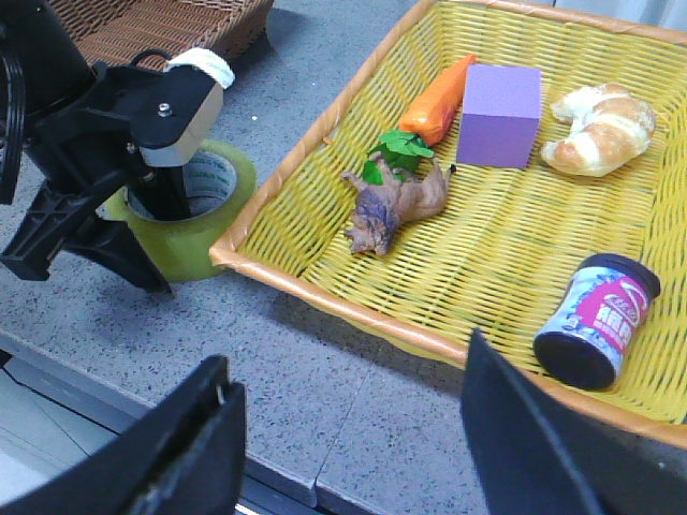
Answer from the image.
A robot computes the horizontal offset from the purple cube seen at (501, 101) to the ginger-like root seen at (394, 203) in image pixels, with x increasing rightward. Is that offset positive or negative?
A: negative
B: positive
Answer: A
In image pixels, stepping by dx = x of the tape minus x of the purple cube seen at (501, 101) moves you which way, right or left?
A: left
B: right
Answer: A
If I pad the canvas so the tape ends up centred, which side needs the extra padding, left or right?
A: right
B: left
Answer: B
